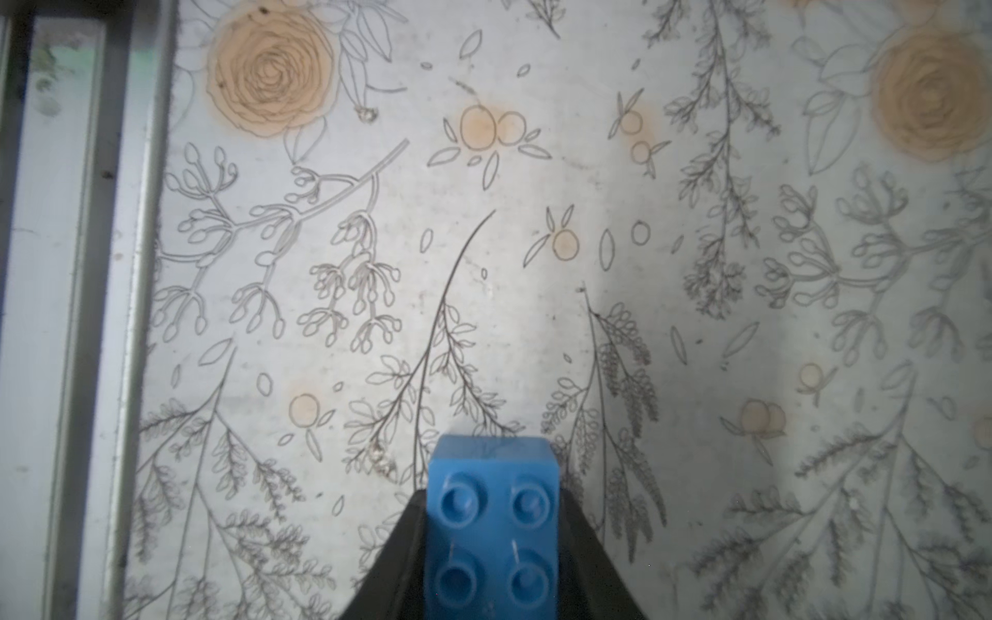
From the fingertips, the distance to the glossy blue brick comes to 0.6 inches.
